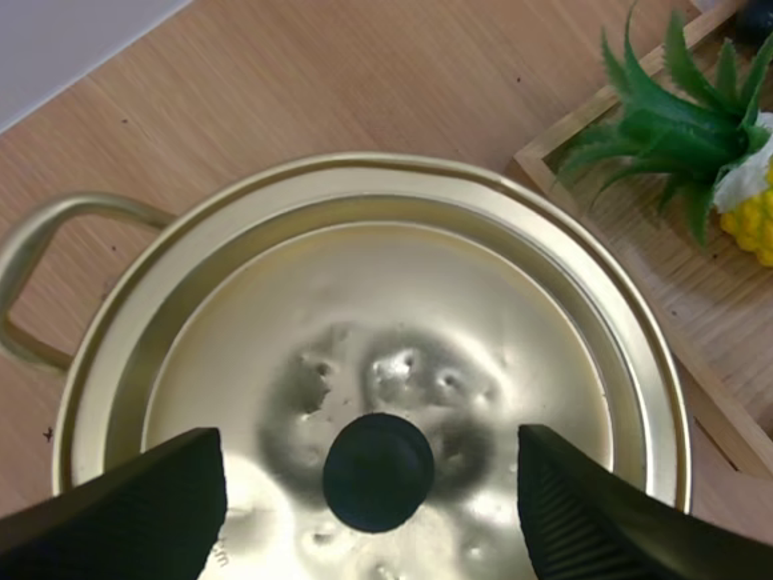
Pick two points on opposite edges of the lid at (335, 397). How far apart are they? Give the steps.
Real size ≈ 16.6 cm
Edge pixels: (64, 397), (680, 397)
Size in pixels = 680 − 64 = 616 px
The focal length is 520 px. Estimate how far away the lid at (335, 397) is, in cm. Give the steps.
Distance = focal length × real size / size in pixels = 520 × 16.6 / 616 = 14.0 cm
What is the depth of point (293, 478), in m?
0.135
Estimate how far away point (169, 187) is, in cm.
21.7
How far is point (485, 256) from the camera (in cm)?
15.0
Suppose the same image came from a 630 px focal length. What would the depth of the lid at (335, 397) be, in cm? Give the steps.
Distance = focal length × real size / size in pixels = 630 × 16.6 / 616 = 17.0 cm
